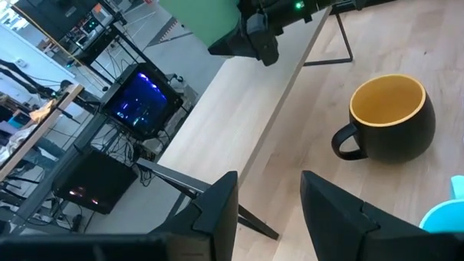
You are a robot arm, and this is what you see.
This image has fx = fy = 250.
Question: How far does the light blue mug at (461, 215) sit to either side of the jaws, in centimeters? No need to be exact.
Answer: Right by 20 cm

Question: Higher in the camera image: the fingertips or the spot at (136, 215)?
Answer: The fingertips

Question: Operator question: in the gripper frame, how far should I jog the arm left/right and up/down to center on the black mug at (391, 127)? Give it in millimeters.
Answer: Right by 161 mm and down by 29 mm

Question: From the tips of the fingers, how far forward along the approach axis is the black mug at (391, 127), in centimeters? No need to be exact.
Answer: 19 cm

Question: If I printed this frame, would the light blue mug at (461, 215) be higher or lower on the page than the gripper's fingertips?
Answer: Lower

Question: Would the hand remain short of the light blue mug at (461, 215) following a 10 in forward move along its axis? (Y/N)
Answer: N

